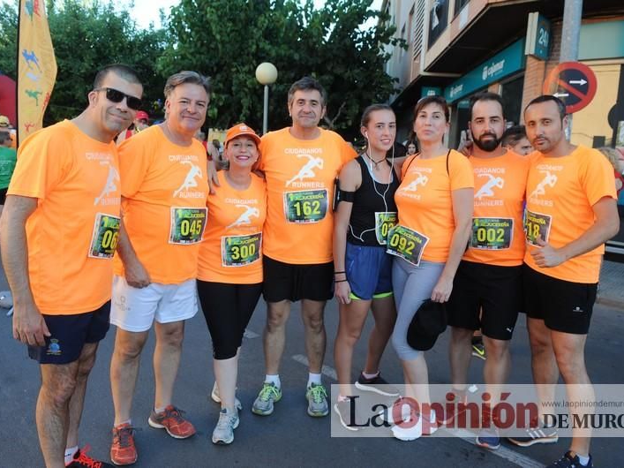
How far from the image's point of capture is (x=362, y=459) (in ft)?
8.81

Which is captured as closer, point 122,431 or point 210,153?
point 122,431

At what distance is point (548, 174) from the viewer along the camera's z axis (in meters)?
2.60

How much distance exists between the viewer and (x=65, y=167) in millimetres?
2069

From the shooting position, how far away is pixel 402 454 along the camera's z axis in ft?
9.04

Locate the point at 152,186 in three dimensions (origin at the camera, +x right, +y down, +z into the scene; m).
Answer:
(-0.89, -0.26, 2.57)

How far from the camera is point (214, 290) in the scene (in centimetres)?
286

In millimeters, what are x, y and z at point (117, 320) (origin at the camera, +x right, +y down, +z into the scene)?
(-1106, 491, 2641)

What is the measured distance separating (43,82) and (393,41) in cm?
1313

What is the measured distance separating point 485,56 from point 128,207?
11016 millimetres

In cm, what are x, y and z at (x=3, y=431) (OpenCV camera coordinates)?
(-189, 121, 284)

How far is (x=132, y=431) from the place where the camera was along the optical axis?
9.39ft

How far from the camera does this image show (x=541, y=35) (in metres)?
7.92

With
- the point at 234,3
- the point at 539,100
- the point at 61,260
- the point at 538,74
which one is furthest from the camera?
the point at 234,3

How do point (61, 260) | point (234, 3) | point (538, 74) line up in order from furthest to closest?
point (234, 3)
point (538, 74)
point (61, 260)

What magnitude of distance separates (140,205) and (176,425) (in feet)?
4.51

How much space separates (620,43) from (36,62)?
8568 mm

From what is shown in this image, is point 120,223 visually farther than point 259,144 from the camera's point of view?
No

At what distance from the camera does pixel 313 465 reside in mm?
2627

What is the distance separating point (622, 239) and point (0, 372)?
918 centimetres

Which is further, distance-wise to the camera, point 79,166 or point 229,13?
point 229,13

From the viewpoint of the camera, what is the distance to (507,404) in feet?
10.4

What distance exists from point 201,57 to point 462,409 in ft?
44.2
